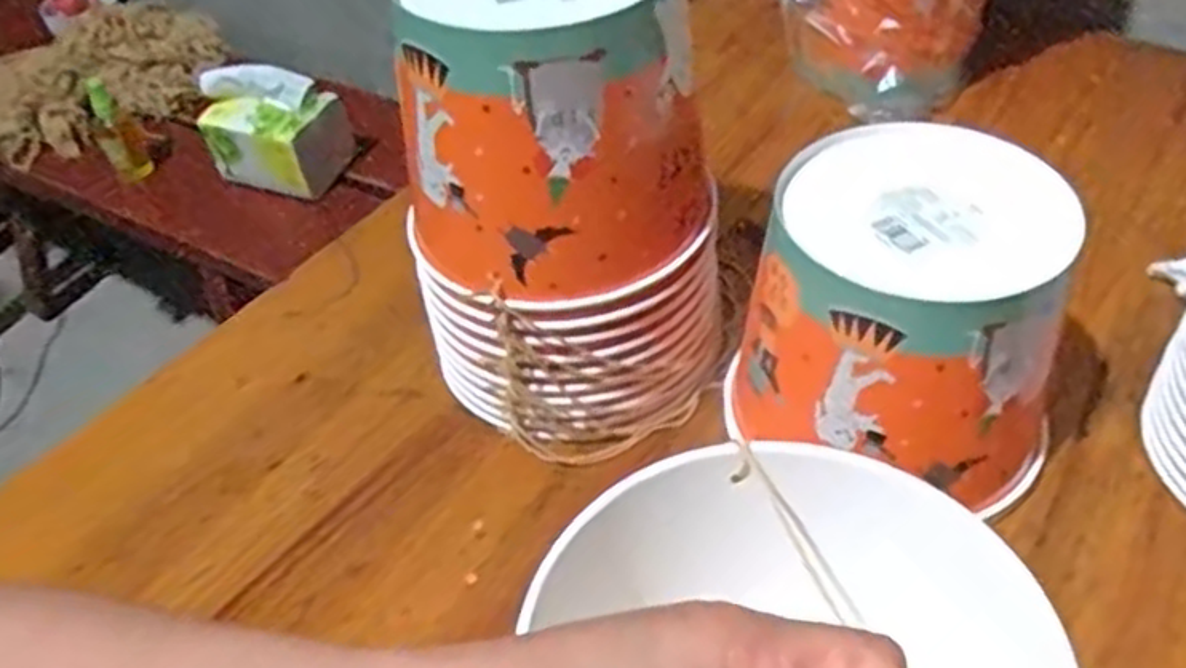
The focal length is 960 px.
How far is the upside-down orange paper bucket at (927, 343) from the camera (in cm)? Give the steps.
Opposite edges: (960, 126), (876, 458)
Physical size ≈ 16.7 cm
Apparent size = √((960 - 876)² + (458 - 126)²) = 342 px
Distance = focal length × physical size / apparent size = 960 × 16.7 / 342 = 46.9 cm
